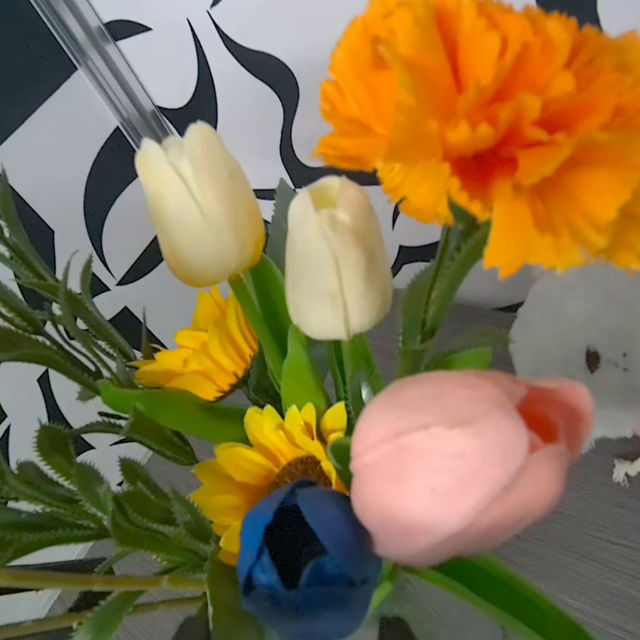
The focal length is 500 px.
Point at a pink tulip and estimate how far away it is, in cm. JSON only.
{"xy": [465, 443], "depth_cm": 8.3}
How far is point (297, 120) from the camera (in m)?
0.468
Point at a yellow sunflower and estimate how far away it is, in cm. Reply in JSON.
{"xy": [209, 361], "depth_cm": 18.3}
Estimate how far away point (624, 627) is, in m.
0.313
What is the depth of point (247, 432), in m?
0.184
